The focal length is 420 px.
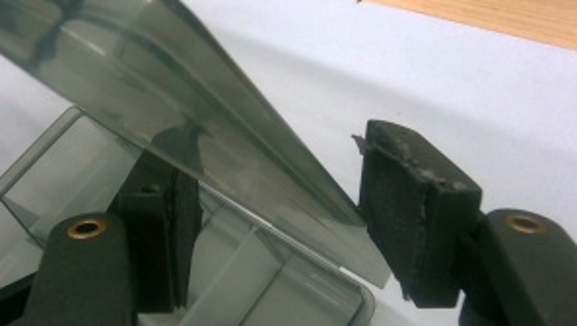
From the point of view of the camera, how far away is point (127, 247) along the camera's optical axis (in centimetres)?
6.8

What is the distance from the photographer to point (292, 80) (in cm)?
26.2

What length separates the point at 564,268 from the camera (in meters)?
0.067

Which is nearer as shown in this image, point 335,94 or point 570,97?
point 570,97

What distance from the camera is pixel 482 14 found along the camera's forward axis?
11.13 inches

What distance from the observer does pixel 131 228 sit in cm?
7.3

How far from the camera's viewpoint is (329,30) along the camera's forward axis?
27.8 cm

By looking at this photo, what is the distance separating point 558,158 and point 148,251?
190 mm

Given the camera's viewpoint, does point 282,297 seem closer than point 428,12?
Yes

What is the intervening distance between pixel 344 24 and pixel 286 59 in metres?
0.044

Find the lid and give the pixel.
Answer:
[133, 80]

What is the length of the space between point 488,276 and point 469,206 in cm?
1.2

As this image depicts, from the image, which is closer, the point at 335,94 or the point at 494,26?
the point at 335,94

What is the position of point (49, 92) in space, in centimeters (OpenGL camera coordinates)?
(-19.1, 5.7, -32.1)

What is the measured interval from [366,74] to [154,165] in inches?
7.45

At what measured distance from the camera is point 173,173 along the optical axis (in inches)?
3.17

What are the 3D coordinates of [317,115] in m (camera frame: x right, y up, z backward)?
(0.016, 0.027, -0.242)

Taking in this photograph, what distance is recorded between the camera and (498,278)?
0.070m
